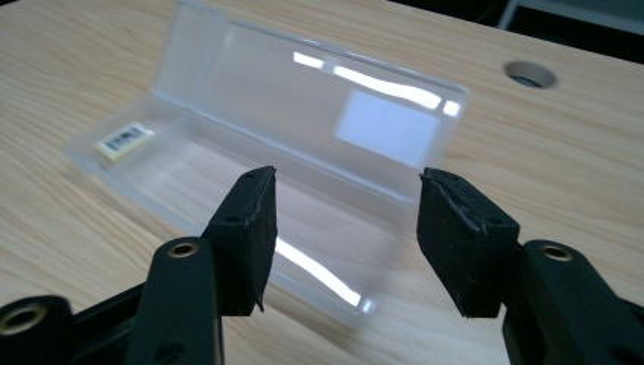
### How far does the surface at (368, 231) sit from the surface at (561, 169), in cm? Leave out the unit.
15.2

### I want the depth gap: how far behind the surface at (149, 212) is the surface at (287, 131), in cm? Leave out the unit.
3.7

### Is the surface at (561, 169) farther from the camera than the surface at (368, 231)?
Yep.

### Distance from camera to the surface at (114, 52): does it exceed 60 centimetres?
Nope.

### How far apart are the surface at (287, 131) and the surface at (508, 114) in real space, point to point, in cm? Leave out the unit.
18.2

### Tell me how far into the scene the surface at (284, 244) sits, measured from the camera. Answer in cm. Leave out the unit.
18.8

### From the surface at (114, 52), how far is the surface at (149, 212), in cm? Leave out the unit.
20.8

